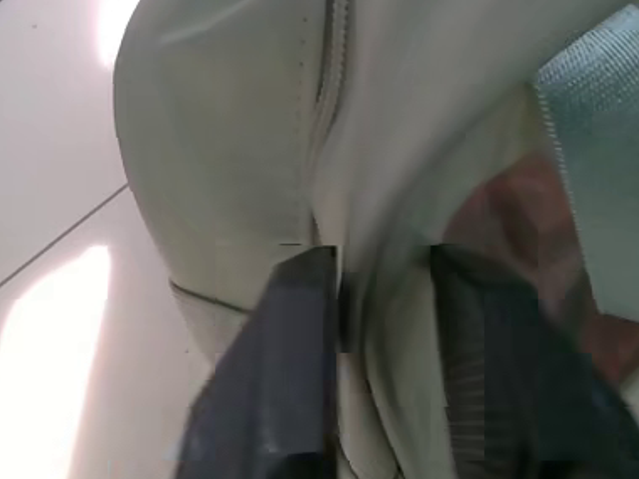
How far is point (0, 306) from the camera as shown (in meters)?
0.264

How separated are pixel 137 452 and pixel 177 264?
101mm

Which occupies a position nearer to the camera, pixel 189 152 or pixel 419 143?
pixel 419 143

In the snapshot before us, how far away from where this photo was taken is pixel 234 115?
0.380 ft

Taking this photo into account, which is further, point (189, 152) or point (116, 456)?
point (116, 456)

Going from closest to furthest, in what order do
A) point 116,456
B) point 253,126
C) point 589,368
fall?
1. point 589,368
2. point 253,126
3. point 116,456

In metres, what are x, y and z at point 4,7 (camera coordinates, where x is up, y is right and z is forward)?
(0.145, -0.197, 0.412)

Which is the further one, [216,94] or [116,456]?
[116,456]

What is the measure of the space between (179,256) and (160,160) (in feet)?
0.078

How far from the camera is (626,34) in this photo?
0.311 feet

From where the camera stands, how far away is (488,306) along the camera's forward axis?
3.10 inches

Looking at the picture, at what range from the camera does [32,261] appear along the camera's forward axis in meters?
0.278

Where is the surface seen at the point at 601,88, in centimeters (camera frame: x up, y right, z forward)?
(2.2, 4.2, 9.8)

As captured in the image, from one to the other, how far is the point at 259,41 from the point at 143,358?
0.161 m

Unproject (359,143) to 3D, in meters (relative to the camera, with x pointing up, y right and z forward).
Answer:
(0.014, 0.006, 0.100)

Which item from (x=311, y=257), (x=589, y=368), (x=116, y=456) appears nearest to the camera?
(x=589, y=368)

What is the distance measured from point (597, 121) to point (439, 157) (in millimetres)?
28

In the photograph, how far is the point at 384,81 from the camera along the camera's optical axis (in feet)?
0.316

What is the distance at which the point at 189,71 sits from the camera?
11.6 cm

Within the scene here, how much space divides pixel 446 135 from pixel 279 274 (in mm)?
29

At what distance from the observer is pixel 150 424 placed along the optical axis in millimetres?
224

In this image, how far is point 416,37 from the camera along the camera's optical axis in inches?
3.72

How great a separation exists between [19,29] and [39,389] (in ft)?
0.823
